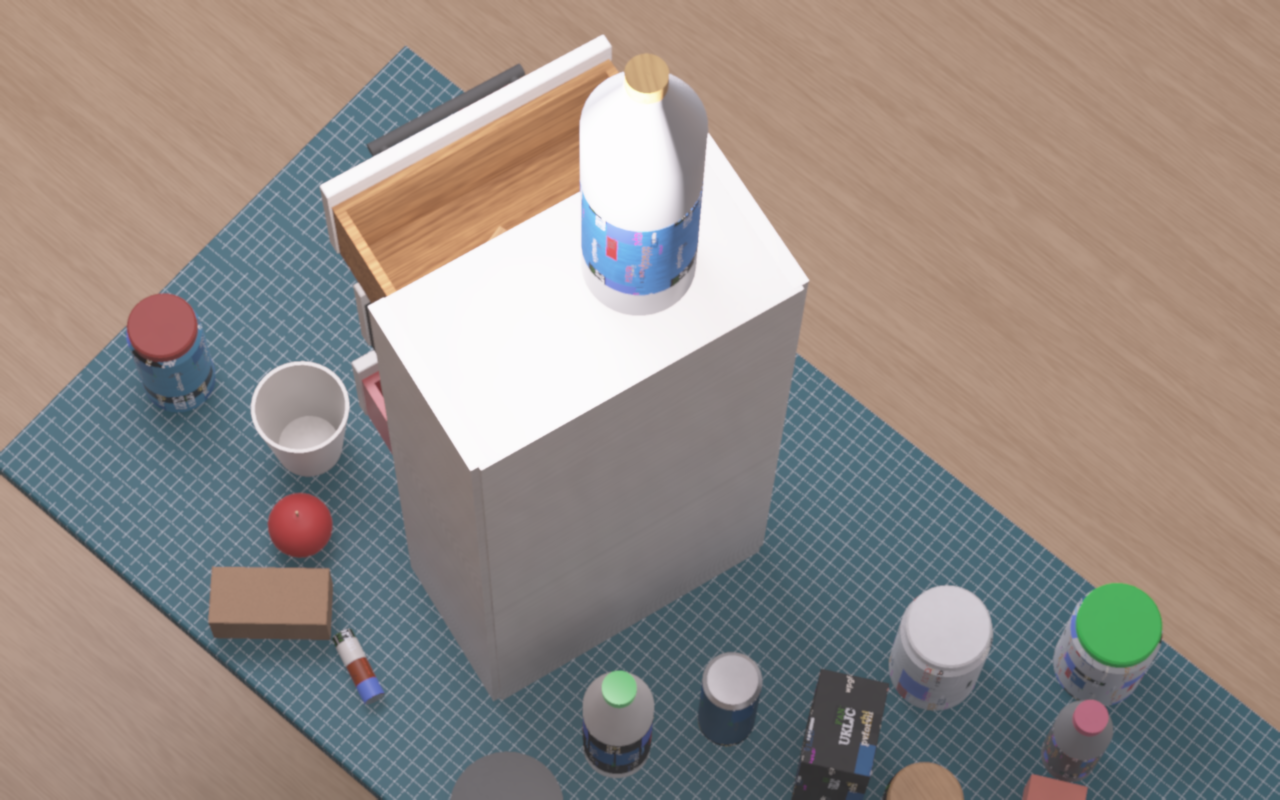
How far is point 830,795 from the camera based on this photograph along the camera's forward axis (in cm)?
275.0

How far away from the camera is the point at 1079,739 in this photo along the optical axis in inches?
107.92

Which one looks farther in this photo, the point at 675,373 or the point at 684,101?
the point at 675,373

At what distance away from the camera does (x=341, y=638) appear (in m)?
2.857

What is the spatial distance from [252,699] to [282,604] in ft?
2.354

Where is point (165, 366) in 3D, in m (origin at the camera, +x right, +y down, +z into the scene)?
(-0.437, -0.031, 2.844)

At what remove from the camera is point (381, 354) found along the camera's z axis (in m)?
2.382

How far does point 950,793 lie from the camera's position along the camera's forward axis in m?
2.695

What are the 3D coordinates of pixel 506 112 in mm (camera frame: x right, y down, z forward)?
(-105, -225, 2416)

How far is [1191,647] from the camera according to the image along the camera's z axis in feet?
11.717

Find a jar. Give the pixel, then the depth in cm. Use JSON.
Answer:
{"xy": [940, 648], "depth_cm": 274.2}

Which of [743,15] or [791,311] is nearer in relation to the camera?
[791,311]

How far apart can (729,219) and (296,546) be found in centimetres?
70.0

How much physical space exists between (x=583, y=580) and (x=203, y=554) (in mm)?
432

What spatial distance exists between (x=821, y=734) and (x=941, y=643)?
14.9 centimetres

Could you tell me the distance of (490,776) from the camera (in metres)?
2.830

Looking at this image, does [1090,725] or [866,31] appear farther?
[866,31]

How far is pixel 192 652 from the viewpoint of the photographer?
3.548m
